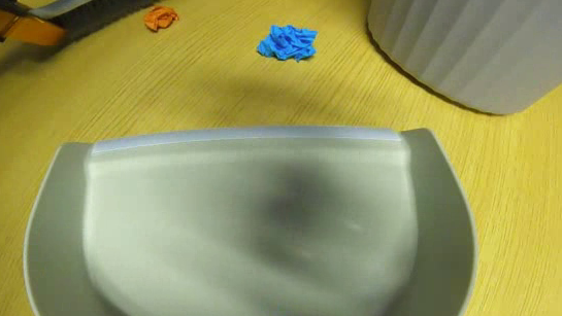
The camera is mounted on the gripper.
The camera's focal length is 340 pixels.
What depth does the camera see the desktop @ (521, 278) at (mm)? 189 millimetres
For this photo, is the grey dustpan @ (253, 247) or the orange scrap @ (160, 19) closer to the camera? The grey dustpan
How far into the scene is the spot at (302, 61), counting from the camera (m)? 0.285 metres
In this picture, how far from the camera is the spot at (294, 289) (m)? 0.151 metres
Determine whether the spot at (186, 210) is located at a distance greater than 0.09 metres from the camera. Yes
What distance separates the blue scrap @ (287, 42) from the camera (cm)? 27.6 centimetres
